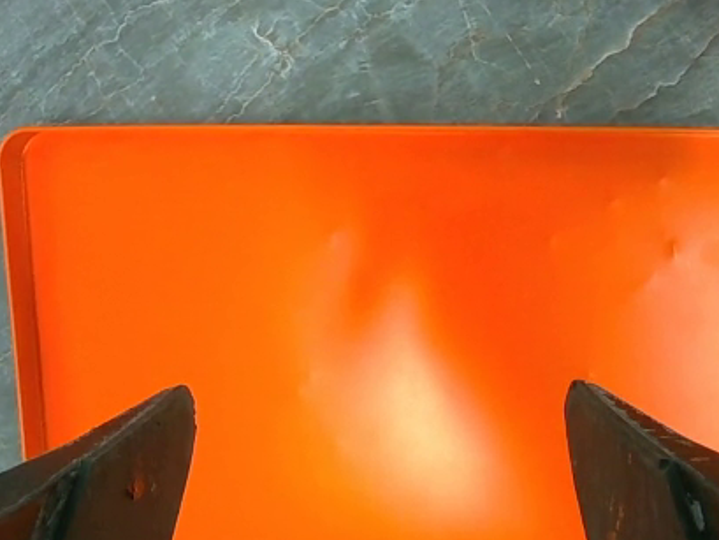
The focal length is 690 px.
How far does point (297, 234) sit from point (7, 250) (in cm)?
12.2

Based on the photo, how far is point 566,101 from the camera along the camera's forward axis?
257 mm

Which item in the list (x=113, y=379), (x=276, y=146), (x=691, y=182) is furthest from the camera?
(x=113, y=379)

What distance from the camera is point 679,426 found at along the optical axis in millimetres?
263

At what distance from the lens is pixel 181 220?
287mm

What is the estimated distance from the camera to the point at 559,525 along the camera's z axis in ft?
0.903

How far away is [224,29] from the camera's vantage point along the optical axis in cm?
27.6

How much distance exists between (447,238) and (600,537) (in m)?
0.161

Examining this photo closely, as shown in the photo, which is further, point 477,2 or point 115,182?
point 115,182

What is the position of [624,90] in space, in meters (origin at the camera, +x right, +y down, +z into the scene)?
(0.098, -0.066, 0.253)

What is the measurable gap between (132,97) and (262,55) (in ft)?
0.186

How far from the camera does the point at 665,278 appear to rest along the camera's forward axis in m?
0.257

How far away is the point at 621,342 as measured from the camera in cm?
26.3

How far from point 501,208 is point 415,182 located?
3.5 cm

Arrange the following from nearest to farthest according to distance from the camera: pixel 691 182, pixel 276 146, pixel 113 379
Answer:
pixel 691 182
pixel 276 146
pixel 113 379

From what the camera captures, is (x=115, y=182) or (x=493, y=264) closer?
(x=493, y=264)

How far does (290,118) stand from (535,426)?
0.513 ft

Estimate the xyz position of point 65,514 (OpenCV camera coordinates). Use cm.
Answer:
(-3.8, 3.2, 8.9)

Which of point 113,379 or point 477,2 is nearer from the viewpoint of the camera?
point 477,2

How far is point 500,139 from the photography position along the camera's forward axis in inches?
10.30

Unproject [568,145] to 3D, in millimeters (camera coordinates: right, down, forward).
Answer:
(78, -47, 258)

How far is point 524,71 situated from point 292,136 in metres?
0.092

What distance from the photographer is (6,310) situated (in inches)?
12.09
